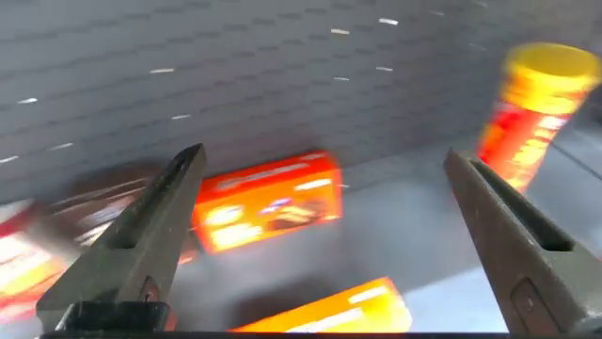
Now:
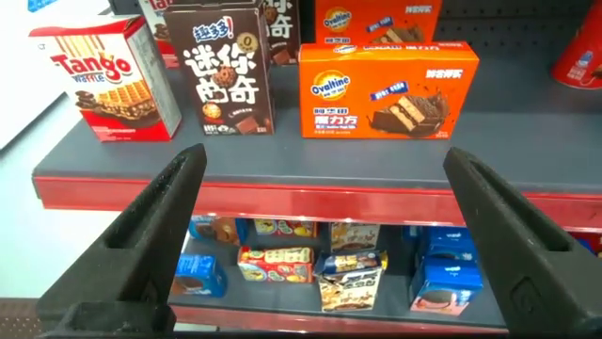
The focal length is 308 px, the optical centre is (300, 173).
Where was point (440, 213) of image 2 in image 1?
out of view
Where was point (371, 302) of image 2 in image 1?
out of view
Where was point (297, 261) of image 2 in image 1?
out of view
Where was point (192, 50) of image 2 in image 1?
out of view
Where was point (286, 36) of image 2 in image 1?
hidden
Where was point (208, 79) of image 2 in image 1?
out of view
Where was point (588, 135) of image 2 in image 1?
hidden
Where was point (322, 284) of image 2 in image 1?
out of view
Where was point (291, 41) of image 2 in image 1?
hidden
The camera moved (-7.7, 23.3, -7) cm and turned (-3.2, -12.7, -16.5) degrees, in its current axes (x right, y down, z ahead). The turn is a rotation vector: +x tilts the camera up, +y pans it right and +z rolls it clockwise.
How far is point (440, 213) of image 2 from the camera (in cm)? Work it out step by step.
Same point in image 1: out of view, so can't triangulate
Depth ~ 32.0 cm
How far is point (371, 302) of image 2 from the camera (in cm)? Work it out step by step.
Same point in image 1: out of view, so can't triangulate
Depth ~ 60.6 cm
